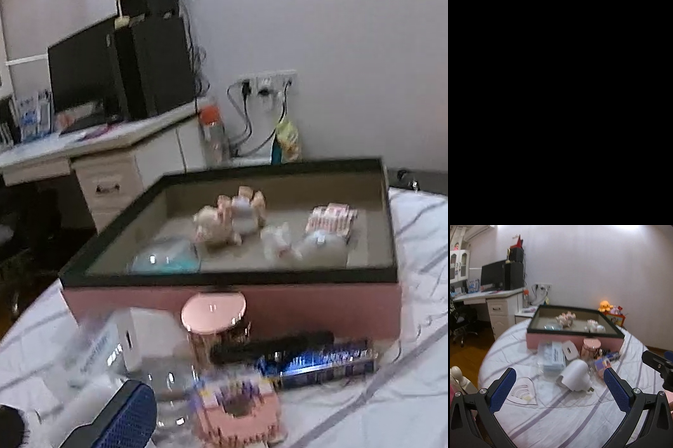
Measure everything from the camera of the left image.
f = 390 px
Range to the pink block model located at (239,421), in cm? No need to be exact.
19 cm
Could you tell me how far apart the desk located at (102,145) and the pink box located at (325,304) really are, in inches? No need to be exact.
45 in
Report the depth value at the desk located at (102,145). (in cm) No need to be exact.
124 cm
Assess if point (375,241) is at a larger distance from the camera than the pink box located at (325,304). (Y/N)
Y
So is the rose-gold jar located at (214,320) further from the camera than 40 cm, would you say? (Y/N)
N
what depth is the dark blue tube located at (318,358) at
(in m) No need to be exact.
0.23 m
